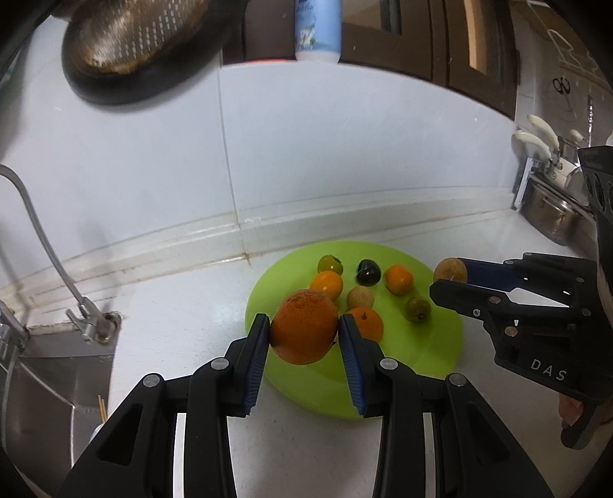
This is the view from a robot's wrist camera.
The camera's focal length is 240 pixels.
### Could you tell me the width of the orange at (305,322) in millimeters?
~30 mm

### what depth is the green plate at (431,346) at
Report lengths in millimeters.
~187 mm

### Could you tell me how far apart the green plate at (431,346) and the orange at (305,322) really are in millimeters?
~154 mm

